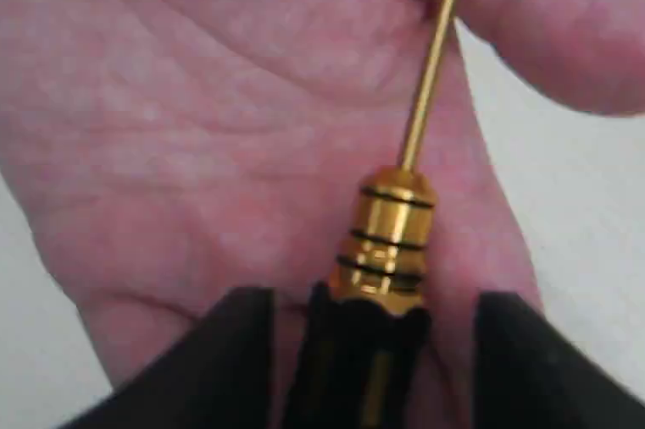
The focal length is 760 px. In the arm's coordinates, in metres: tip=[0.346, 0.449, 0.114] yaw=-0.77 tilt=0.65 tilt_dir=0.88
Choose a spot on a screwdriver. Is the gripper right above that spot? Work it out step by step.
Screwdriver: at (383, 240)
Going straight down, the gripper lands at: (375, 346)
Error right in the picture ≈ 0.002 m
Error up in the picture ≈ 0.015 m
Picture right, in the arm's axes = (cos(yaw), sin(yaw)) = (cos(-0.77), sin(-0.77)) = (0.718, -0.696)
Picture up, in the arm's axes = (-sin(yaw), cos(yaw)) = (0.696, 0.718)
Move = error right × picture right + error up × picture up = 0.002 × (0.718, -0.696) + 0.015 × (0.696, 0.718) = (0.012, 0.009) m
Target = tip + move = (0.346, 0.449) + (0.012, 0.009) = (0.358, 0.458) m
Length of the move = √(0.012² + 0.009²) = 0.015 m
Lined up (within 0.02 m)? 0.015 < 0.02, so yes
